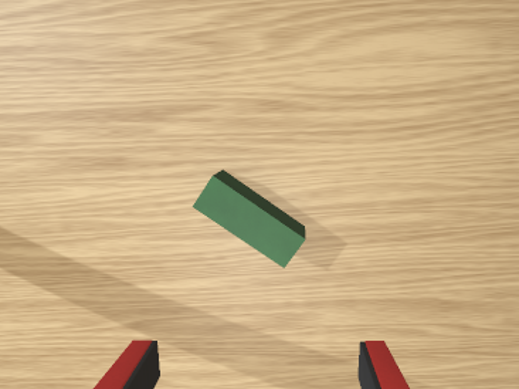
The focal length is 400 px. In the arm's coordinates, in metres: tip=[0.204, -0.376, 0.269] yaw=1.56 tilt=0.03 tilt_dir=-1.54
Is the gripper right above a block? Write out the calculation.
Block: at (251, 217)
Where the gripper would land: (286, 199)
Offset right in the picture ≈ -0.034 m
Offset up in the picture ≈ -0.008 m
Picture right, in the arm's axes = (cos(yaw), sin(yaw)) = (cos(1.56), sin(1.56)) = (0.011, 1.000)
Picture up, in the arm's axes = (-sin(yaw), cos(yaw)) = (-1.000, 0.011)
Move = offset right * picture right + offset up * picture up = -0.034 * (0.011, 1.000) + (-0.008) * (-1.000, 0.011) = (0.008, -0.034) m
Goal = tip + move = (0.204, -0.376) + (0.008, -0.034) = (0.212, -0.410) m
Distance to move = sqrt(0.008^2 + (-0.034)^2) = 0.035 m
Lined up (within 0.02 m)? 0.035 >= 0.02, so no
